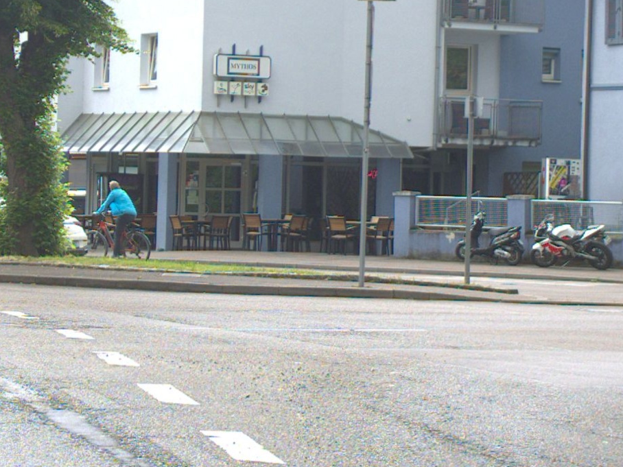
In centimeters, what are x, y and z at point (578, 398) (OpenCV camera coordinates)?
(196, 120, 1745)

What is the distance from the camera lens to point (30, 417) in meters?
14.4

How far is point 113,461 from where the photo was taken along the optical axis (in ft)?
39.9

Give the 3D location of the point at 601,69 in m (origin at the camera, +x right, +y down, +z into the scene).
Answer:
(7.59, -4.28, 62.25)

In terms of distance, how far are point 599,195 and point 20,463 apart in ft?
140

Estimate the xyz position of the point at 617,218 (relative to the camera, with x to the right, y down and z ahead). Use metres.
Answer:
(7.07, -0.36, 54.99)

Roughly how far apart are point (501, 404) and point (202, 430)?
342cm

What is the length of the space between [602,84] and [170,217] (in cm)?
1210

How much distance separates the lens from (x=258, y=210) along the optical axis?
61100 millimetres

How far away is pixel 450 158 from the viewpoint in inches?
2438

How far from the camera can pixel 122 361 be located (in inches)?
747

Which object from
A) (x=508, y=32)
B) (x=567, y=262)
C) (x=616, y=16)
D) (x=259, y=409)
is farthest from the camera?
(x=508, y=32)

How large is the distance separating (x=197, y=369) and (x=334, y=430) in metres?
4.25

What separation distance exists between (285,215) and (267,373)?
39095mm

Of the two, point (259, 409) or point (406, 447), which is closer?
point (406, 447)

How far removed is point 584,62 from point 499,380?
44.2m

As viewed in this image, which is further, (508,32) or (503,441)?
(508,32)

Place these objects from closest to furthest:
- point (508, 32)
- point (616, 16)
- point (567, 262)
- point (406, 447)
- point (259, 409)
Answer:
point (406, 447) → point (259, 409) → point (567, 262) → point (616, 16) → point (508, 32)

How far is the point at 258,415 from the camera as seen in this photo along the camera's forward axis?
15080mm

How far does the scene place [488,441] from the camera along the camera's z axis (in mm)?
14146

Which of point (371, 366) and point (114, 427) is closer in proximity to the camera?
point (114, 427)

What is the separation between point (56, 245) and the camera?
3865 centimetres

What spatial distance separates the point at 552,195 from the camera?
5066 centimetres
